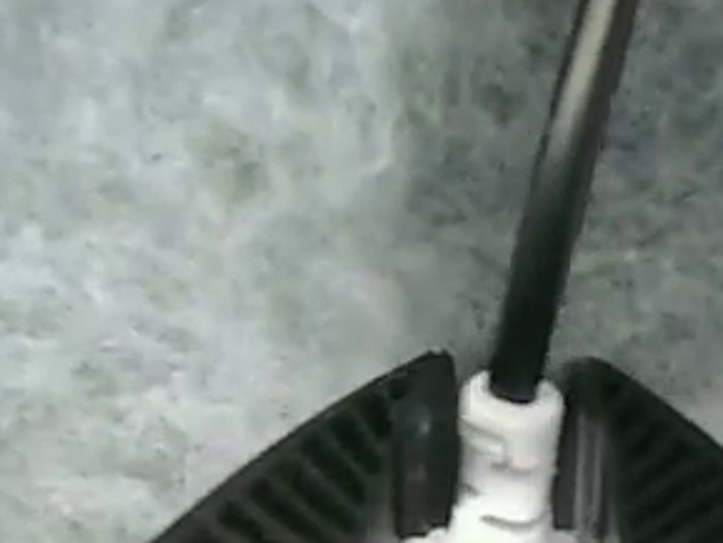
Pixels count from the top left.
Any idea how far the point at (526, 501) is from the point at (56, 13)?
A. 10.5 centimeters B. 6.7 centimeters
B.

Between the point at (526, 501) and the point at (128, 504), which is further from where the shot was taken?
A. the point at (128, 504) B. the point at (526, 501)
A.

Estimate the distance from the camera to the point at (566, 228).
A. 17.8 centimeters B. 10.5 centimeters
B.

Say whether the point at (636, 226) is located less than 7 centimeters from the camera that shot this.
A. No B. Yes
A.

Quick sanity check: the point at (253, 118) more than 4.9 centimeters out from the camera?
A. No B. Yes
B.

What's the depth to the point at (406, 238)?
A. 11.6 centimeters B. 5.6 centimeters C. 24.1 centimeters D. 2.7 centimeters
A.

